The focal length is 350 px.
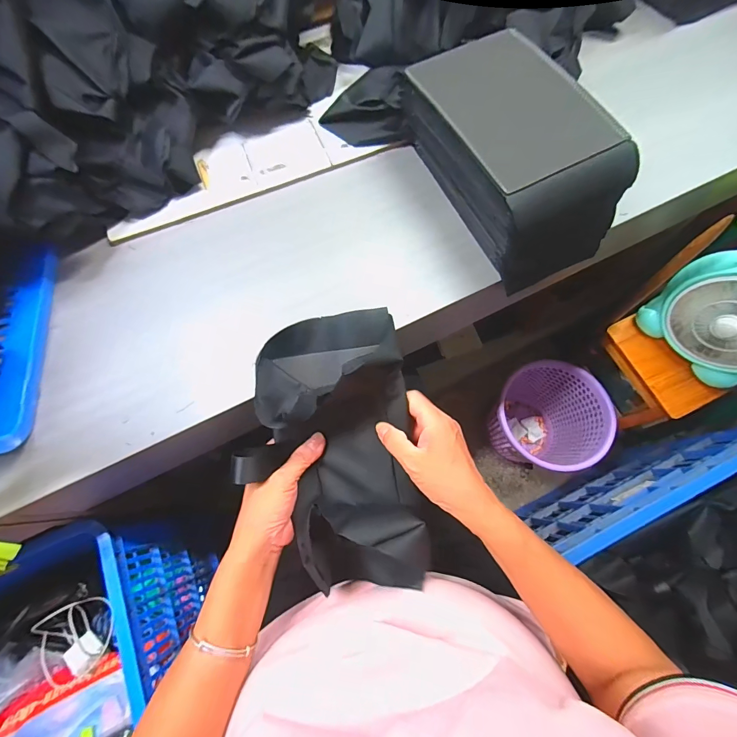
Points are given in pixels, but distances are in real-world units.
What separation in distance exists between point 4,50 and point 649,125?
2.879ft

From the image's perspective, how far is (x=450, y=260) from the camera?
1.570 feet

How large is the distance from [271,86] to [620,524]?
87.3 cm

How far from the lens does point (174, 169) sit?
18.80 inches

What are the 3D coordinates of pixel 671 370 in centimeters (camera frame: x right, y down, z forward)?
(63.4, 0.4, 73.6)

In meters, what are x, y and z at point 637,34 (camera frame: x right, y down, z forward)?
(0.463, -0.575, 0.605)

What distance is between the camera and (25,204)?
1.349 ft

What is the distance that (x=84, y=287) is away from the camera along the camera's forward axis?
0.474 m

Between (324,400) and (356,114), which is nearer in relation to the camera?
(324,400)

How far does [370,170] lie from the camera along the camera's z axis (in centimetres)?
51.6

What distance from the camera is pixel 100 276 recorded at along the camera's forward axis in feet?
1.577

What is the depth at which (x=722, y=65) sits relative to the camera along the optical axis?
22.90 inches

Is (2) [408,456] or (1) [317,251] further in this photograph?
(1) [317,251]

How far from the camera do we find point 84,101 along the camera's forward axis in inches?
17.30

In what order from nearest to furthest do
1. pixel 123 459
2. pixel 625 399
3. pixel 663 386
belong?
pixel 123 459 < pixel 663 386 < pixel 625 399

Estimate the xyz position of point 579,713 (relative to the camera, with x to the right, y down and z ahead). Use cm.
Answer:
(13.3, 21.7, 22.1)

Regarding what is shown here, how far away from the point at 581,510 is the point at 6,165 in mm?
1110

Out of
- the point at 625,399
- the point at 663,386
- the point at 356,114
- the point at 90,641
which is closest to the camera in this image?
the point at 356,114

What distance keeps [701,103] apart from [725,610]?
2.857ft

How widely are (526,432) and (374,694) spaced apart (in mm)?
950

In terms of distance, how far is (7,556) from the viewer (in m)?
0.402

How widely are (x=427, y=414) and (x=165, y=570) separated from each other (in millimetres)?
577

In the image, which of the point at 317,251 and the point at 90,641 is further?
the point at 90,641
